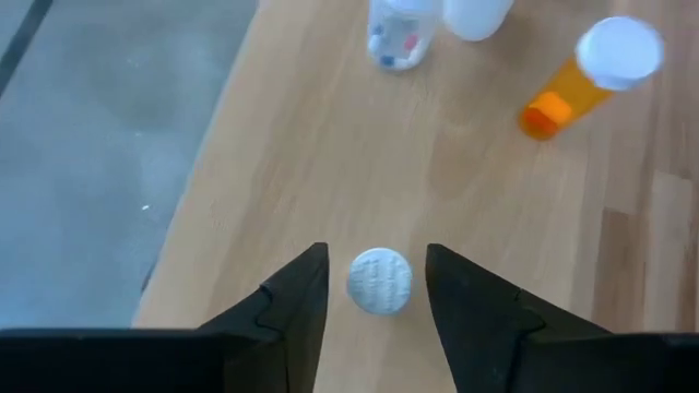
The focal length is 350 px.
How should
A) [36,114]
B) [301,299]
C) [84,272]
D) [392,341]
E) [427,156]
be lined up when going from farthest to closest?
[36,114], [84,272], [427,156], [392,341], [301,299]

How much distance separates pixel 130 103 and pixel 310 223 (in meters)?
1.427

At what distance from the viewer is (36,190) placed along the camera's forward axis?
121.4 cm

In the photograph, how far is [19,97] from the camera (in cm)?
129.7

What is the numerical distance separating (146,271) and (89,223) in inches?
10.68

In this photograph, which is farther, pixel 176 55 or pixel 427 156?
pixel 176 55

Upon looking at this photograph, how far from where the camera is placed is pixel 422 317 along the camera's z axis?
0.536ft

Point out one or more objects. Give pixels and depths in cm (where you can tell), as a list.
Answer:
- clear bottle [399, 32]
- white-capped bottle [380, 281]: 9.7 cm

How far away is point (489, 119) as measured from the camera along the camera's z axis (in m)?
0.187

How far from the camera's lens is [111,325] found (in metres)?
1.113

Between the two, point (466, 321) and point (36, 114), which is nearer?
point (466, 321)

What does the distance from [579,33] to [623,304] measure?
0.241 metres

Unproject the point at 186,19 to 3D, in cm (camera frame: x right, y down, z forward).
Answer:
(-65.5, -71.4, 138.6)

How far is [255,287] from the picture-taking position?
0.543 feet

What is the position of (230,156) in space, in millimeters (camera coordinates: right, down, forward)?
(-62, -22, 181)

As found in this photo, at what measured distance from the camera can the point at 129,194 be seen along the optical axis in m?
1.215

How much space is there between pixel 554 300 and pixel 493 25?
145mm

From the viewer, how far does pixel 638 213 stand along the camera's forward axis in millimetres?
326
